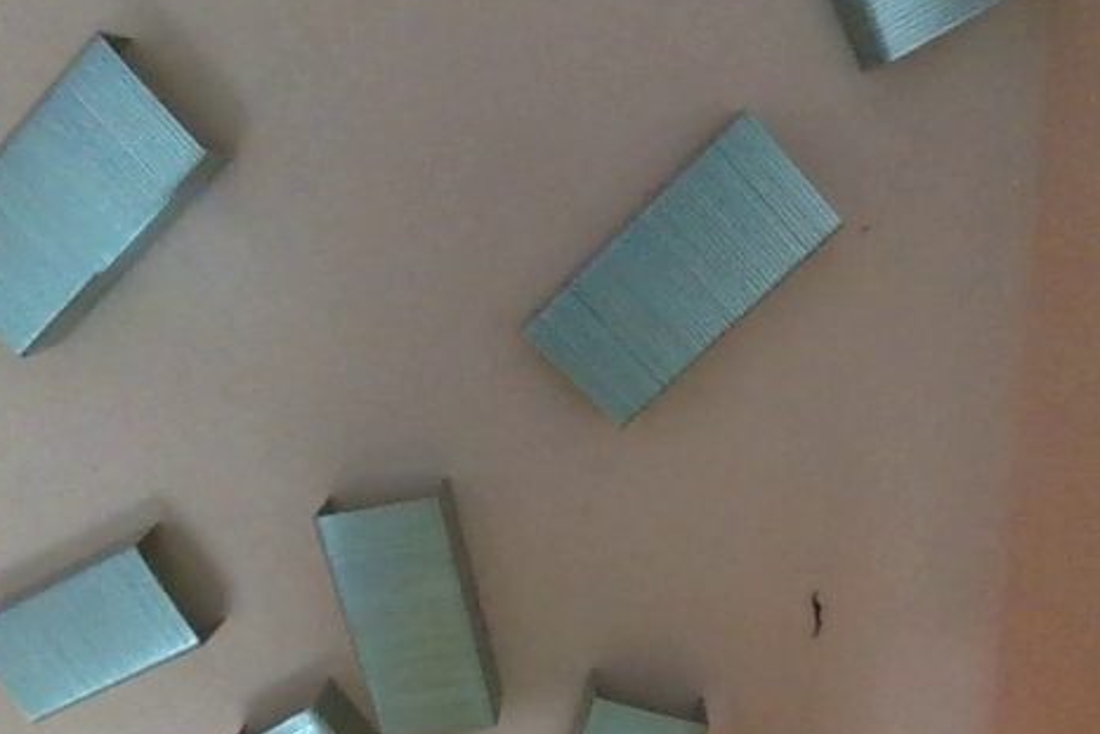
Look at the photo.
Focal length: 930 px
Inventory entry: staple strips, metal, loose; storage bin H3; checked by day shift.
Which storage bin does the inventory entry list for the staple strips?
H3

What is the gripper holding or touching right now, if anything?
Nothing that can be seen

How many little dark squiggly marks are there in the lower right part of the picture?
One

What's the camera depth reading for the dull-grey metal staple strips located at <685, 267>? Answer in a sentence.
The depth is 0.077 m.

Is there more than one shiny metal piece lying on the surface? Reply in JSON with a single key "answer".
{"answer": "yes"}

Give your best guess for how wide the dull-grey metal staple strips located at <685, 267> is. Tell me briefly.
0.012 m wide.

